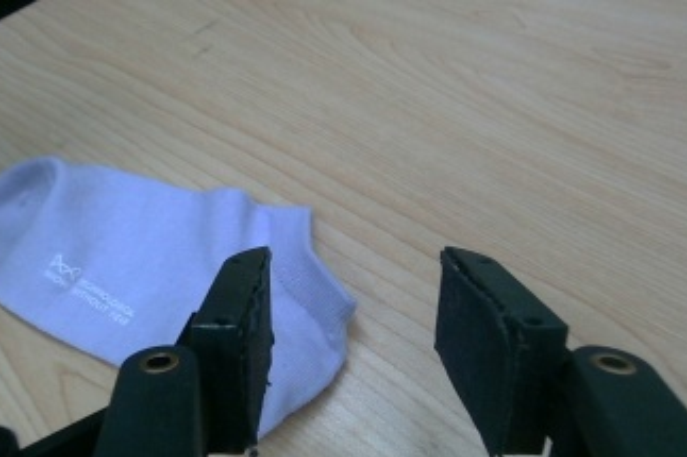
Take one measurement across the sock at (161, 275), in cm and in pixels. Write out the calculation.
Real size: about 7.9 cm
Opposite edges: (120, 363), (201, 192)
Size in the image = sqrt((201 - 120)^2 + (363 - 192)^2) = 189 px
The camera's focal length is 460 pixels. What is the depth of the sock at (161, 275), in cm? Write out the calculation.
Depth = focal length * real size / size in the image = 460 * 7.9 / 189 = 19.2 cm
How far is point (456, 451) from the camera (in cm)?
13.7
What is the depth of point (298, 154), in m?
0.218
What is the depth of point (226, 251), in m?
0.178
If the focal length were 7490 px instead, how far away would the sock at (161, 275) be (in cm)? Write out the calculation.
Depth = focal length * real size / size in the image = 7490 * 7.9 / 189 = 313.1 cm
